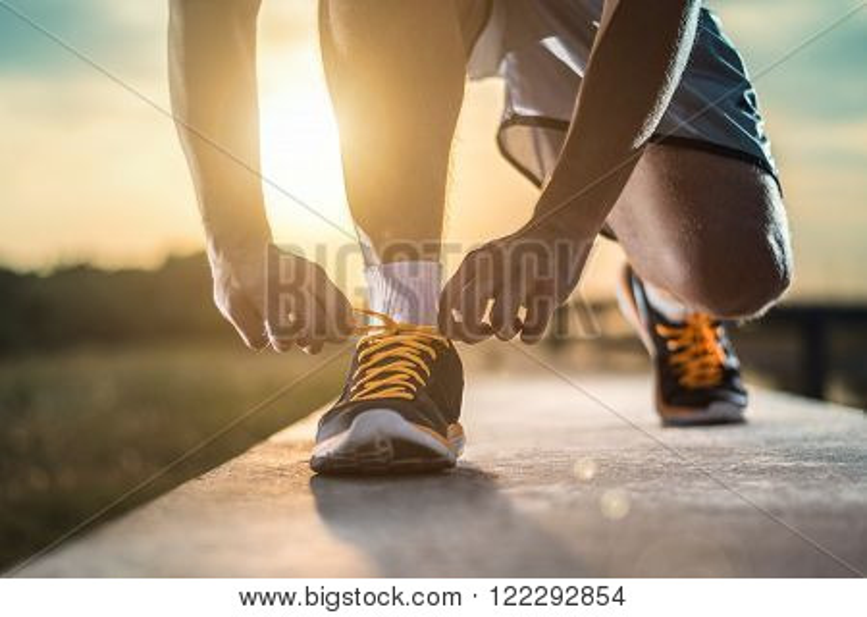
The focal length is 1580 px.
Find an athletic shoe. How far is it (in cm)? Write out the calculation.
Position in the image: (686, 361)
Edge pixels: (623, 272), (731, 421)
Size in pixels = sqrt((731 - 623)^2 + (421 - 272)^2) = 184 px
Physical size: about 22.1 cm
Distance = focal length * physical size / size in pixels = 1580 * 22.1 / 184 = 189.8 cm
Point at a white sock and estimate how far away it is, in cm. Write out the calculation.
Position in the image: (405, 290)
Edge pixels: (365, 276), (438, 297)
Size in pixels = sqrt((438 - 365)^2 + (297 - 276)^2) = 76 px
Physical size: about 7.2 cm
Distance = focal length * physical size / size in pixels = 1580 * 7.2 / 76 = 149.7 cm
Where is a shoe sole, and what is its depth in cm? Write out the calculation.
Position in the image: (661, 407)
Edge pixels: (617, 286), (709, 425)
Size in pixels = sqrt((709 - 617)^2 + (425 - 286)^2) = 167 px
Physical size: about 19.7 cm
Distance = focal length * physical size / size in pixels = 1580 * 19.7 / 167 = 186.4 cm
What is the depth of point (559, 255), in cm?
132.9
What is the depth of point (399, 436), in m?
1.360
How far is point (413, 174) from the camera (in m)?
1.553
